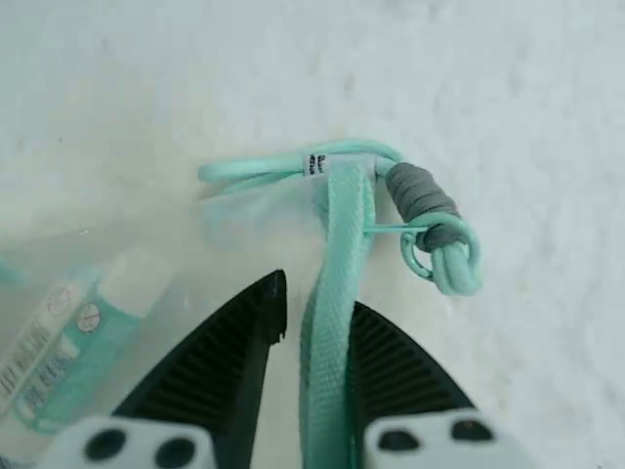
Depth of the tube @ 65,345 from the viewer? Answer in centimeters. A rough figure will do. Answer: approx. 14 centimeters
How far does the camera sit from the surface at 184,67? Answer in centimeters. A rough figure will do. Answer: approx. 20 centimeters
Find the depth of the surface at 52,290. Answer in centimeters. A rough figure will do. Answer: approx. 15 centimeters
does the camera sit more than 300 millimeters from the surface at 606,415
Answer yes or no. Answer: no
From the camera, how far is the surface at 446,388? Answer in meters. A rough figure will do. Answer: approx. 0.09 meters
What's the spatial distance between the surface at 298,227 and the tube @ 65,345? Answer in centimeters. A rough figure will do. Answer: approx. 8 centimeters
